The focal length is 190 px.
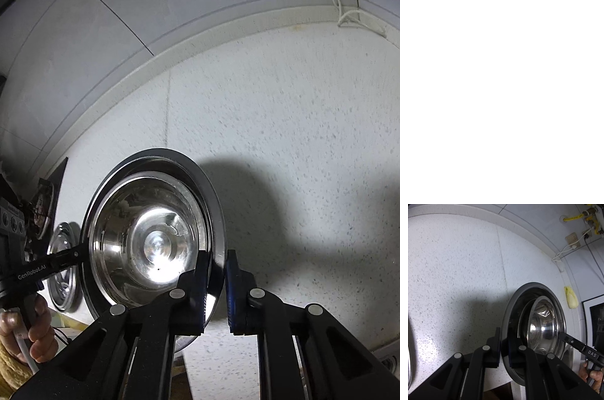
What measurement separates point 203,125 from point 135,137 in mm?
148

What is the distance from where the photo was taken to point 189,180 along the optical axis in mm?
138

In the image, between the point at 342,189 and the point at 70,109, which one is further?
the point at 70,109

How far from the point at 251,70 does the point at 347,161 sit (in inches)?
8.10

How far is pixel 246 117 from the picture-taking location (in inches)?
8.63

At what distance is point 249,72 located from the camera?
0.244 metres

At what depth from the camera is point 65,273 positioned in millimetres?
290

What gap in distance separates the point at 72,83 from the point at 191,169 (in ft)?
1.661

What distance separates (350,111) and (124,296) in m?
0.307

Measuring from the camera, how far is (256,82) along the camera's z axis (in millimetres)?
231

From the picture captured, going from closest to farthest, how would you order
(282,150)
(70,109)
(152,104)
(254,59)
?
(282,150) < (254,59) < (152,104) < (70,109)

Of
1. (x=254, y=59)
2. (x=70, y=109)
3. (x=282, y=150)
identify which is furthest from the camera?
(x=70, y=109)

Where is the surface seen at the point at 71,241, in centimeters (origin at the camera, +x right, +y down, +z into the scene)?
(-24.0, 7.5, 29.1)

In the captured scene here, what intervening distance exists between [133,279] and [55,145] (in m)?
0.687

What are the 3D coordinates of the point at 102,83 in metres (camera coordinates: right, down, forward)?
(-0.266, -0.311, 0.394)

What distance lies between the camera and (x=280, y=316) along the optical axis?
5.4 cm

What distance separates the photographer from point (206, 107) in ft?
0.853

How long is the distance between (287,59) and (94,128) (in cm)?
50.9

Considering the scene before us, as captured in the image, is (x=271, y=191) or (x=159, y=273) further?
(x=271, y=191)

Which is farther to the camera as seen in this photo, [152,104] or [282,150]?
[152,104]

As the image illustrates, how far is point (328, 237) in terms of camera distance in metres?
0.137

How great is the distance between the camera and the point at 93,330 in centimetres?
5.0

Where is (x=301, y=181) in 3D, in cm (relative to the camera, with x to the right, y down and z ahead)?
(9.6, -1.9, 16.4)
